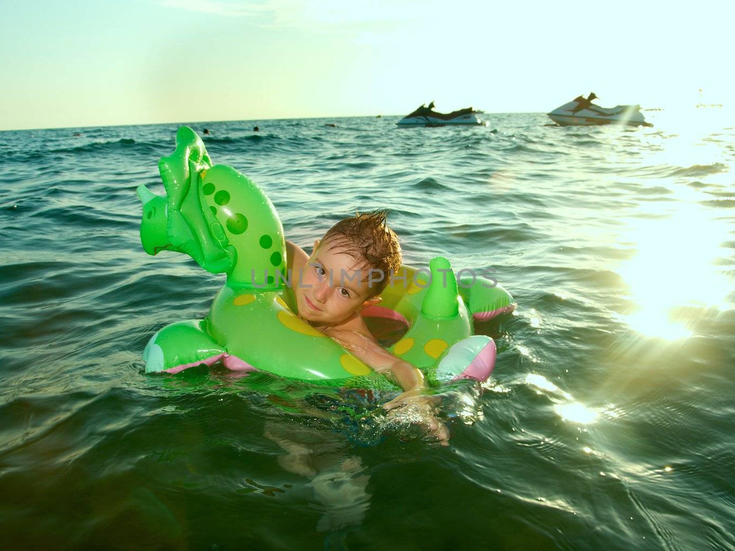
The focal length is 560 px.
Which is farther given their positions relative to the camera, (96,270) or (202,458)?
(96,270)

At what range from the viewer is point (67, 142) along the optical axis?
28.9 metres

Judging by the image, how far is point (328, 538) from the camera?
1.97 metres

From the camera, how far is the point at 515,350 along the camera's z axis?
355 cm

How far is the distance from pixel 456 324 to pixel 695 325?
1.69m

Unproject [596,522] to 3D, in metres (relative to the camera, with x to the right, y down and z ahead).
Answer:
(0.82, 0.88, 2.02)

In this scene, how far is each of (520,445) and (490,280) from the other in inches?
75.4

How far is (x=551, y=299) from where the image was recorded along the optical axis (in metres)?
4.39

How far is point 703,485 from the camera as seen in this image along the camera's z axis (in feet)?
7.30

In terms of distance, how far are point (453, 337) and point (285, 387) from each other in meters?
1.05

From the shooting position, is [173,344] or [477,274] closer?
[173,344]

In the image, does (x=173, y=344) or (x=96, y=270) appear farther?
(x=96, y=270)

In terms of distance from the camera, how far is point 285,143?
2301 cm

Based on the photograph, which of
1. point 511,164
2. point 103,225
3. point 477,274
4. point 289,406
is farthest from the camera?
point 511,164

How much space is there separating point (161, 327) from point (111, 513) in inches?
79.9

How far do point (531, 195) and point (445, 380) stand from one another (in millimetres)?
6951

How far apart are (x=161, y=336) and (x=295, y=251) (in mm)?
1046

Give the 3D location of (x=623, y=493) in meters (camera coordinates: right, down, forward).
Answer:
(0.99, 0.84, 2.17)

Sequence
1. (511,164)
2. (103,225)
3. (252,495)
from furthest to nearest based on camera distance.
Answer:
(511,164)
(103,225)
(252,495)

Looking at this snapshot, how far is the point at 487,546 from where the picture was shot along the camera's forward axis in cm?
193

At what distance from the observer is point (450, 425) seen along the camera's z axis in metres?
2.64

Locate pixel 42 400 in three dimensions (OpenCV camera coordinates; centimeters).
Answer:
(-167, 64, 292)

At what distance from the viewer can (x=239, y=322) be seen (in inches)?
125
